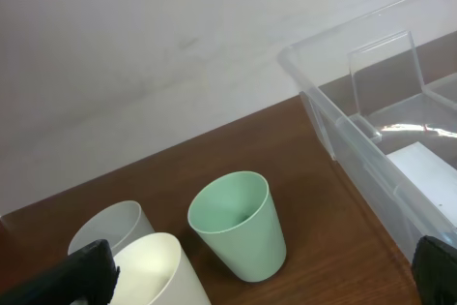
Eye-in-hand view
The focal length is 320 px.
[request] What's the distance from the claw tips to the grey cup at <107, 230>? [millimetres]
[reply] 307
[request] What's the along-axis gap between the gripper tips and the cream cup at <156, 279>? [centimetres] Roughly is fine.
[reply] 13
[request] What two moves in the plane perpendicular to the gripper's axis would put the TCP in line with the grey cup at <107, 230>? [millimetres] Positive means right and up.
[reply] (-174, -163)
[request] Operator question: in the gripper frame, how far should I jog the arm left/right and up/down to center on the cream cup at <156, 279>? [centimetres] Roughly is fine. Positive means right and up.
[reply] (-10, -17)
